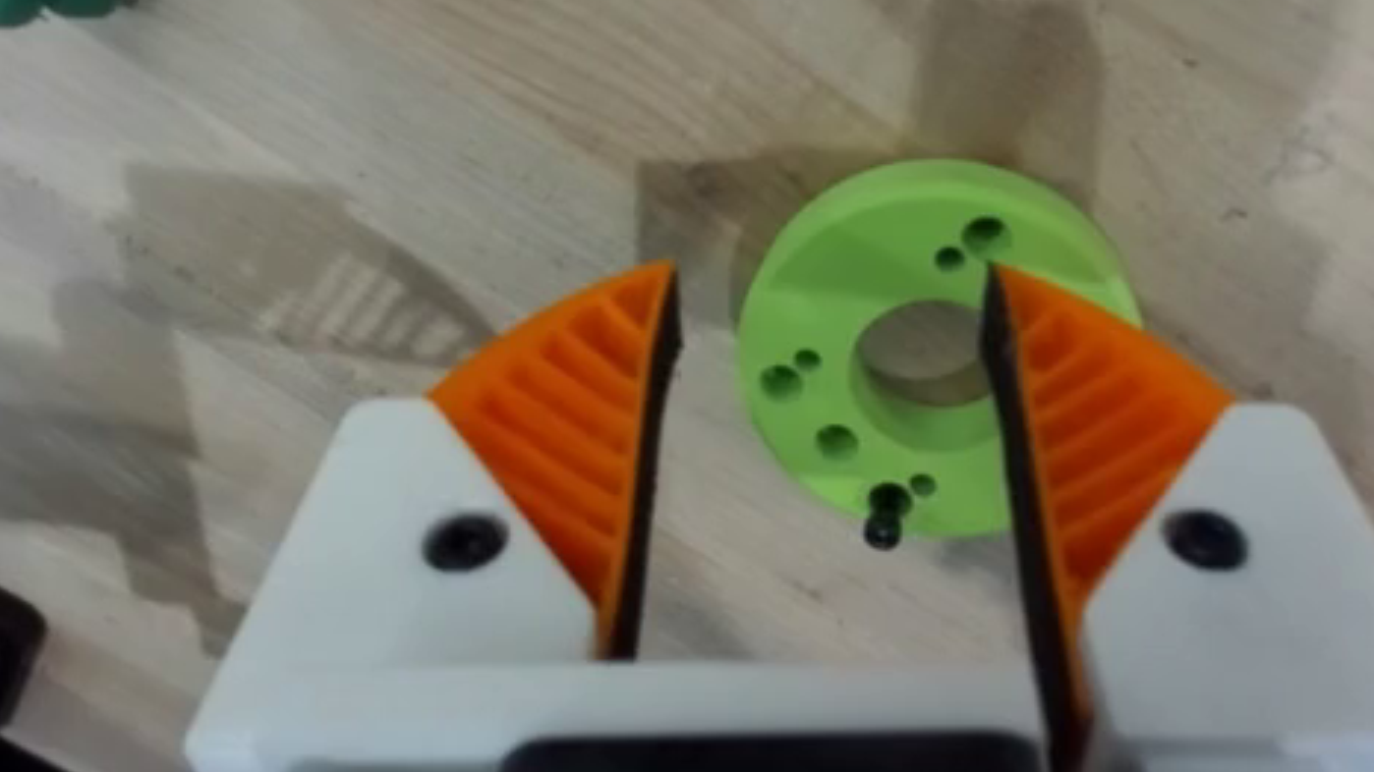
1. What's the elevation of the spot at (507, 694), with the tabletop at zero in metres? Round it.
0.17 metres.
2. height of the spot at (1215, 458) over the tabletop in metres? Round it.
0.13 metres.
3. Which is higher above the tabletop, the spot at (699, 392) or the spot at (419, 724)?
The spot at (419, 724).
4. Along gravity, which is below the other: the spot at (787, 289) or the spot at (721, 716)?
The spot at (787, 289).
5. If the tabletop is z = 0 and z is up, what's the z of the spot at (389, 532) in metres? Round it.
0.15 metres.
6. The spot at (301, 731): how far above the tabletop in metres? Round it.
0.17 metres.
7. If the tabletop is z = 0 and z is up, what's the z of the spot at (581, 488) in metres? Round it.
0.14 metres.
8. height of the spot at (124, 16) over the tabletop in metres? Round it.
0.00 metres.
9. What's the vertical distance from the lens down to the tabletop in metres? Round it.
0.22 metres.
